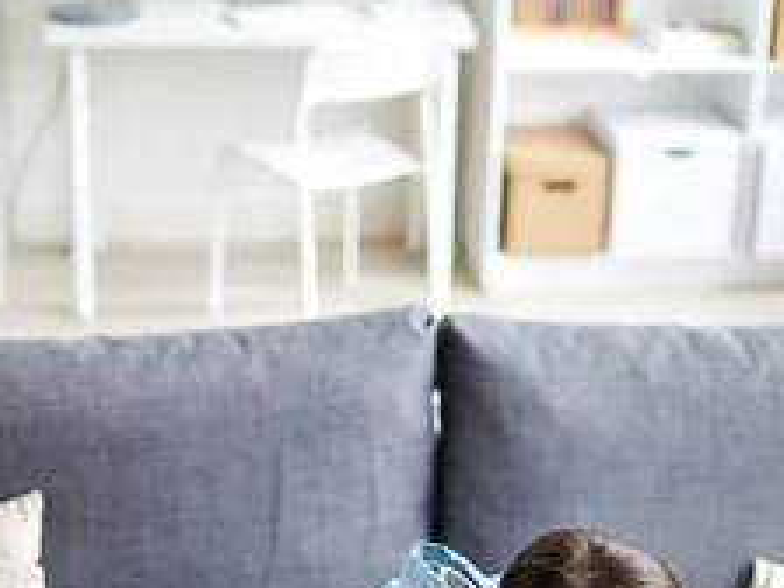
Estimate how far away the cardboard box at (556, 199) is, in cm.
493.0
